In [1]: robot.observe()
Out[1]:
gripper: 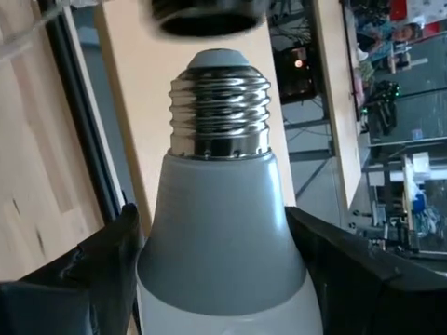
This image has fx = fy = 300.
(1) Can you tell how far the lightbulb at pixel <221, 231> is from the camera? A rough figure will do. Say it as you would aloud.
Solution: Eight centimetres
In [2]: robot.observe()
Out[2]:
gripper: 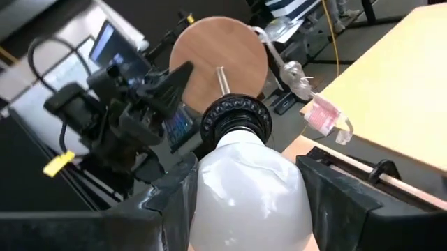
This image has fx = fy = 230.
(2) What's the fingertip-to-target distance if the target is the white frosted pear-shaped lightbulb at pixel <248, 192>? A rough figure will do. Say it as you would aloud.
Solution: Two centimetres
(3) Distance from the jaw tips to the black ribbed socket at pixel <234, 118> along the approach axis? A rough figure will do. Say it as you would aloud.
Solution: Four centimetres
